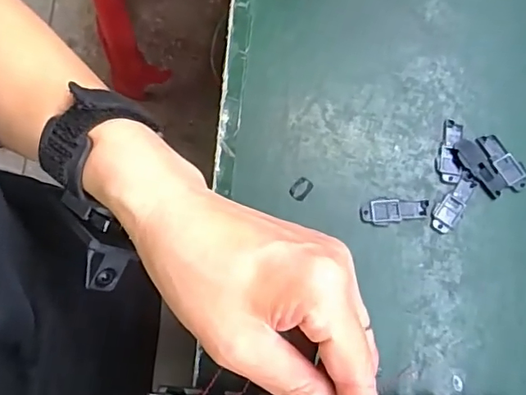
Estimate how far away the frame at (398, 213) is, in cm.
31.5
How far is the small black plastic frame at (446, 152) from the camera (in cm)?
32.2
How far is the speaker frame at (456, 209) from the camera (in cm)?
31.5
